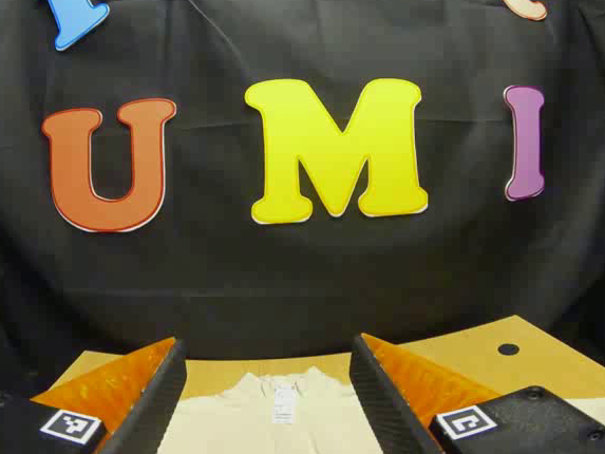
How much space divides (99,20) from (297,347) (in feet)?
3.073

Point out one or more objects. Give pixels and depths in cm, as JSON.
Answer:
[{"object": "wooden table", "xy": [527, 369], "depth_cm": 51.2}, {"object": "black cloth wall", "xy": [339, 269], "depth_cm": 64.6}]

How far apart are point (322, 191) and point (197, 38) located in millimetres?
433

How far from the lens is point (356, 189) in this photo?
0.615m

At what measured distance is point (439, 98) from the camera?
23.64 inches

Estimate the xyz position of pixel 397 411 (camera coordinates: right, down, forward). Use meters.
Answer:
(0.031, 0.065, 0.088)

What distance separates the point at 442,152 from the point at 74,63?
0.823 metres

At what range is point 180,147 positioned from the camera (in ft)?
1.922

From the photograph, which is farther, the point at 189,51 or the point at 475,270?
the point at 475,270

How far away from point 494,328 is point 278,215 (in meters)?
0.610

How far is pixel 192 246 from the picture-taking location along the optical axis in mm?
619

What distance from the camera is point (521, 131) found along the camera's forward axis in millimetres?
618

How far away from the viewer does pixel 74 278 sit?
604mm

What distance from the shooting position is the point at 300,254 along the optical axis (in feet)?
2.074

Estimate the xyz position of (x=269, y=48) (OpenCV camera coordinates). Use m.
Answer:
(-0.057, -0.390, 0.564)

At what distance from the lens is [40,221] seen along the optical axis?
22.40 inches
